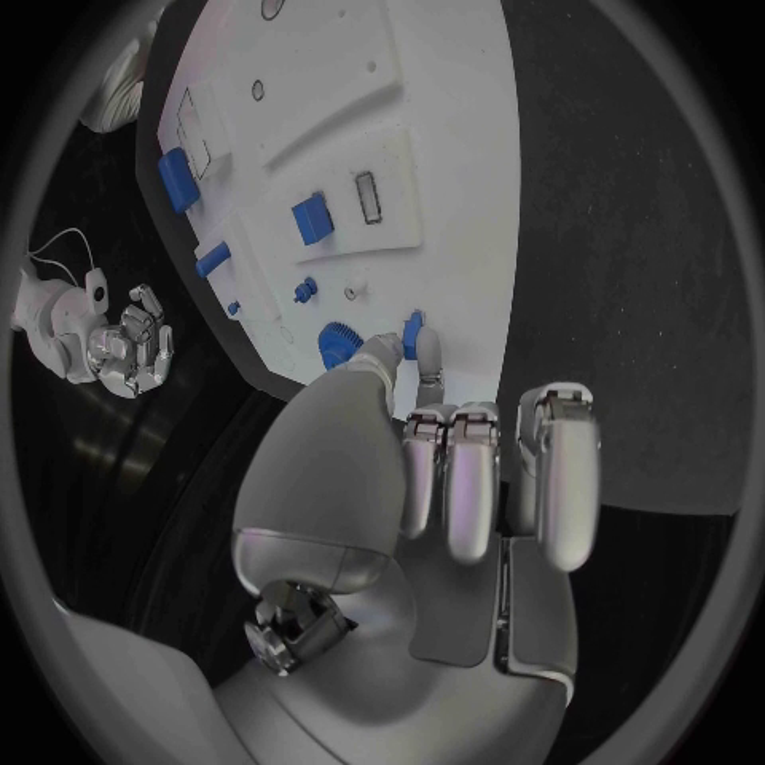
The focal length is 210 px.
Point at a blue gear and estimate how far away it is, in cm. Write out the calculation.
Pixel: (338, 343)
Edge pixels: (322, 359), (350, 330)
Size in the image = sqrt((350 - 322)^2 + (359 - 330)^2) = 40 px
Real size: about 3.8 cm
Depth = focal length * real size / size in the image = 210 * 3.8 / 40 = 19.9 cm
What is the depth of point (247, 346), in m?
0.369
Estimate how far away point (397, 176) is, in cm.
8.7
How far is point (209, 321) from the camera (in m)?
0.413
